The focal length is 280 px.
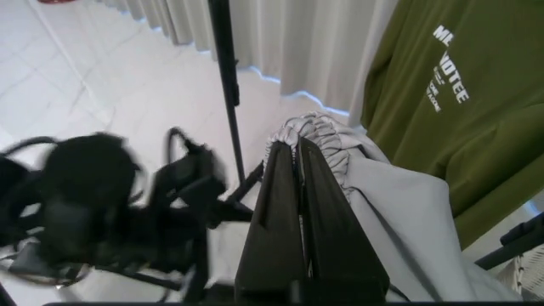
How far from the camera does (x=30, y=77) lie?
5.592ft

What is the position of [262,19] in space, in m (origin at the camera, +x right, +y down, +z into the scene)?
(-0.039, -0.681, 1.400)

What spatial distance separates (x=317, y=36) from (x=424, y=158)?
96.4cm

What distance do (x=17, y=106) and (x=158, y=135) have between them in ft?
2.918

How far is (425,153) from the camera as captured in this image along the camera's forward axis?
17.99 inches

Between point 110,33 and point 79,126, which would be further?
point 110,33

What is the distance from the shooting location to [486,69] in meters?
0.327

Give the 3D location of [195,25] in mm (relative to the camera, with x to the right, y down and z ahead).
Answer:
(-458, -781, 1680)

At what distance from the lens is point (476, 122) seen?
0.339m

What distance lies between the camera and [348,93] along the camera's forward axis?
4.420 feet

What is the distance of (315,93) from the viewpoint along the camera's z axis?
1498mm

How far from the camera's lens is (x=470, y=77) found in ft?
1.160

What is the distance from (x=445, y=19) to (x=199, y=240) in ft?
1.475

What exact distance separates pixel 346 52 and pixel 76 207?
47.34 inches

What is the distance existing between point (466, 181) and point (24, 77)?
90.60 inches

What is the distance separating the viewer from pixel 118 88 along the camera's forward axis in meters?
1.613

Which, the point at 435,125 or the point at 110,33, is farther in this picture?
the point at 110,33

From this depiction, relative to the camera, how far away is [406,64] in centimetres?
50.5

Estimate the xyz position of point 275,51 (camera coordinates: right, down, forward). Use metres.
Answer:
(0.032, -0.553, 1.494)

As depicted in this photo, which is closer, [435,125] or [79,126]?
[435,125]

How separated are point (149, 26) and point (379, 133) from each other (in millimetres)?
2098

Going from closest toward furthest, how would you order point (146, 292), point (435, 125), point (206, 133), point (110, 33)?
point (435, 125) < point (146, 292) < point (206, 133) < point (110, 33)

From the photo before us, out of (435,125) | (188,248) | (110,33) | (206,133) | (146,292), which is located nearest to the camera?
(188,248)
